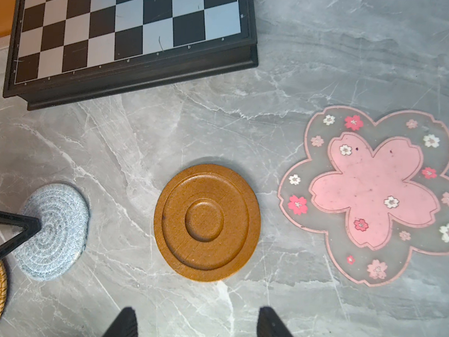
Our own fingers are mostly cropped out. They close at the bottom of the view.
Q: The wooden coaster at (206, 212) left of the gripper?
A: No.
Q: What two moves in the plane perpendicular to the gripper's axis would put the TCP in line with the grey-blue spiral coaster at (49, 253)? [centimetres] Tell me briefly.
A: Move 17.0 centimetres to the left and 12.6 centimetres down.
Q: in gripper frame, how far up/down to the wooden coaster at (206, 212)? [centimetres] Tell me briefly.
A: Shift 6.3 centimetres down.
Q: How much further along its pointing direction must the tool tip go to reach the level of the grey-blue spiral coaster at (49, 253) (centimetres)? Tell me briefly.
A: 17.0 centimetres ahead.
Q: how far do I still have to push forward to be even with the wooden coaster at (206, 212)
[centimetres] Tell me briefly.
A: Estimated 15.7 centimetres.
